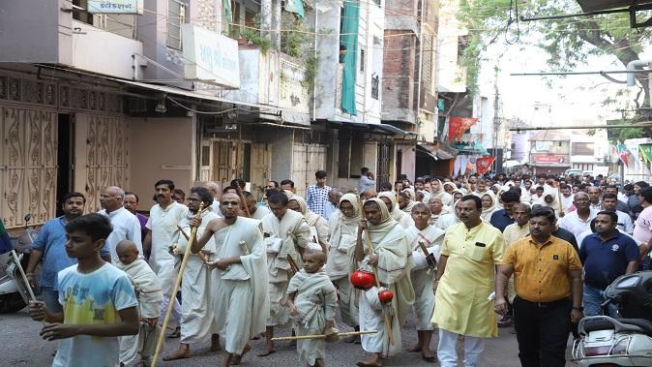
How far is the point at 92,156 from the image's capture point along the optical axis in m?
14.2

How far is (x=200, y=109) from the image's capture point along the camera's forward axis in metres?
16.2

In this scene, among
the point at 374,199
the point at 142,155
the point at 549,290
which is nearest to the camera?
the point at 549,290

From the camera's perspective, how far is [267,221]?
8.64 meters

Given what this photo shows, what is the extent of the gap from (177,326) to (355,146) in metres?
19.8

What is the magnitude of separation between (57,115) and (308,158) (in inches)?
427

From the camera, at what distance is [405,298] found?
810cm

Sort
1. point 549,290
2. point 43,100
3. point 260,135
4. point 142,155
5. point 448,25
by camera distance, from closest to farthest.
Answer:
point 549,290
point 43,100
point 142,155
point 260,135
point 448,25

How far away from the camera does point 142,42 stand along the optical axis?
1445 centimetres

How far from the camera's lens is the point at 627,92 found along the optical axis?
30.4m

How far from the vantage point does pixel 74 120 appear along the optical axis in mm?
13477

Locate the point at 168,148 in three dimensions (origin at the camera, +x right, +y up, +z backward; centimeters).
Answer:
(-315, 70, -1579)

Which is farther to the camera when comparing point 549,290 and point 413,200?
point 413,200

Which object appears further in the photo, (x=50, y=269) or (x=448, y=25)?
(x=448, y=25)

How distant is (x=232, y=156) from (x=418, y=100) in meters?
14.8

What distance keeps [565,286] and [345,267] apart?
9.74 ft

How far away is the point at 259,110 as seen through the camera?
58.1 ft

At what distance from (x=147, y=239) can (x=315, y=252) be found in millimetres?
2626

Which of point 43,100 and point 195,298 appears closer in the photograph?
point 195,298

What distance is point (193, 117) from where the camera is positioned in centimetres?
1593

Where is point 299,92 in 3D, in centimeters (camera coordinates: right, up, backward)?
(-71, 242, -2097)

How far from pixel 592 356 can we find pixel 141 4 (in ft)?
28.0

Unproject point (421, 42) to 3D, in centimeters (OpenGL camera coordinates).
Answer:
(387, 573, -3194)
